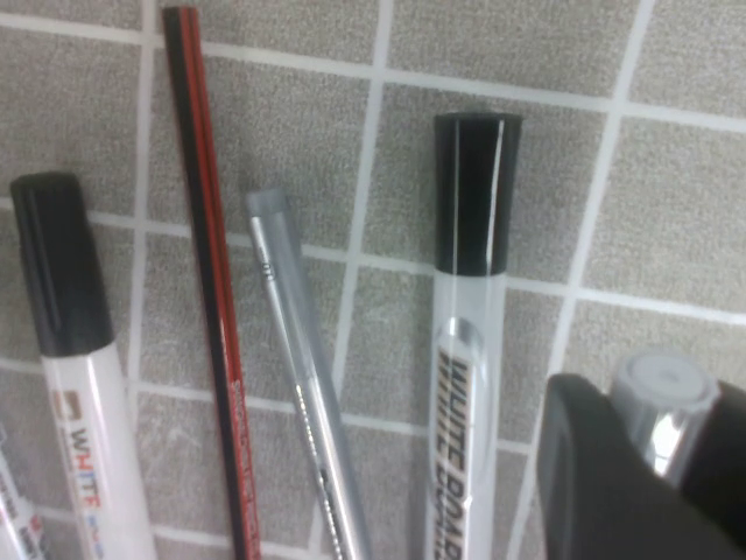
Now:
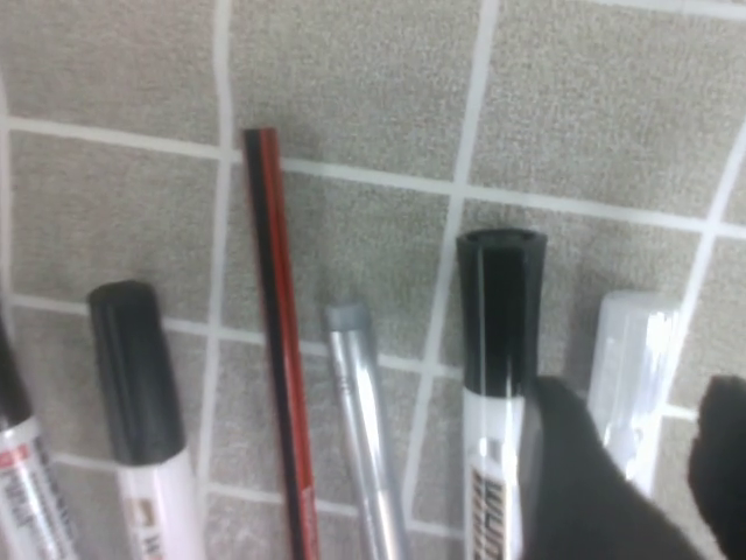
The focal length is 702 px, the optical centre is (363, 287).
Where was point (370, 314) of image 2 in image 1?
[295, 203]
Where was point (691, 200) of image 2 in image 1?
[597, 79]
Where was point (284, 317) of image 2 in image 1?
[209, 203]
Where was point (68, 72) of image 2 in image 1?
out of view
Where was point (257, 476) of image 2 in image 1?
[187, 373]
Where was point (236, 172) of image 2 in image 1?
[158, 57]
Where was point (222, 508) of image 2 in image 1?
[153, 407]
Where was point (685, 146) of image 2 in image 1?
[591, 25]
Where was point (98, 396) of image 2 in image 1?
[26, 295]
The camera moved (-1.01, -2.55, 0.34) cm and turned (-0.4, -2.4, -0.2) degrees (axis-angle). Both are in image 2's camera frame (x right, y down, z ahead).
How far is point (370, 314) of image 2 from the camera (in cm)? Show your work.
Same point in image 1: (295, 203)
Lens distortion: small
Corrected for the turn = (295, 203) rotated by (0.4, 2.4, 0.2) degrees = (325, 198)
Shift in y = 198 - 314 = -116 px
Pixels from centre = 198 - 287 = -89 px
Depth = (focal length * move down - pixels from centre * move ahead) / shift = (702 * (-2.55) - (-89) * 0.34) / (-116) = (-1790.1 - (-30.26)) / (-116) = -1759.84 / (-116) = 15.2 cm
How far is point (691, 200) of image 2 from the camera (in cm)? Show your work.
Same point in image 1: (597, 79)
Lens distortion: small
Corrected for the turn = (597, 79) rotated by (0.4, 2.4, 0.2) degrees = (631, 71)
Shift in y = 71 - 200 = -129 px
Pixels from centre = 71 - 287 = -216 px
Depth = (focal length * move down - pixels from centre * move ahead) / shift = (702 * (-2.55) - (-216) * 0.34) / (-129) = (-1790.1 - (-73.44)) / (-129) = -1716.66 / (-129) = 13.3 cm
